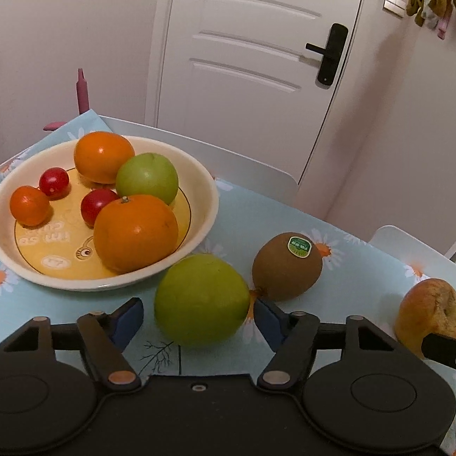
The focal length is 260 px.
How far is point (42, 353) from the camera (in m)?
0.065
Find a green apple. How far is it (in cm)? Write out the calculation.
Location: (201, 301)
Endpoints: (172, 340), (229, 264)
Apparent size = sqrt((229 - 172)^2 + (340 - 264)^2) = 95 px
Real size ≈ 5.2 cm
Depth = focal length * real size / apparent size = 260 * 5.2 / 95 = 14.2 cm
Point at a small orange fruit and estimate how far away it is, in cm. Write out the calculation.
Location: (135, 230)
Endpoints: (94, 246), (175, 217)
Apparent size = sqrt((175 - 94)^2 + (246 - 217)^2) = 86 px
Real size ≈ 5.5 cm
Depth = focal length * real size / apparent size = 260 * 5.5 / 86 = 16.6 cm
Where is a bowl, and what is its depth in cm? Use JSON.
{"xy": [55, 254], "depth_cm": 18.0}
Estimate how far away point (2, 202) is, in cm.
17.9
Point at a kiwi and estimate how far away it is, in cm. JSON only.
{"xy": [281, 274], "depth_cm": 17.4}
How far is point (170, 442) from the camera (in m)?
0.041
